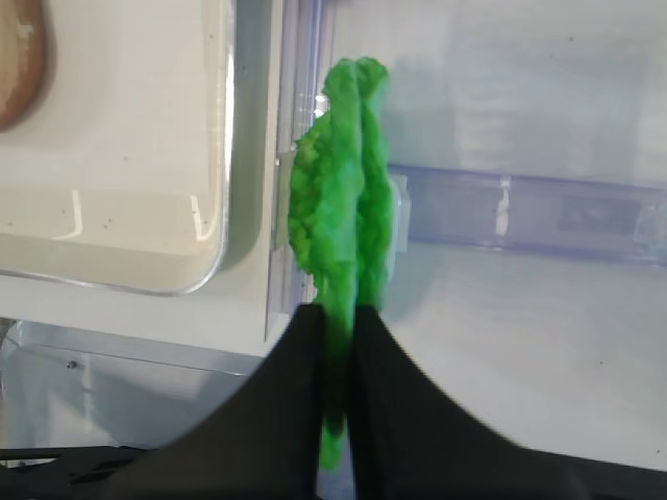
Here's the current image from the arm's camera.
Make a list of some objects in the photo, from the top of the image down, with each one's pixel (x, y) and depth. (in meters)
1. brown bread bun: [22, 31]; 0.214 m
2. clear plastic container: [527, 142]; 0.214 m
3. beige plastic tray: [118, 174]; 0.239 m

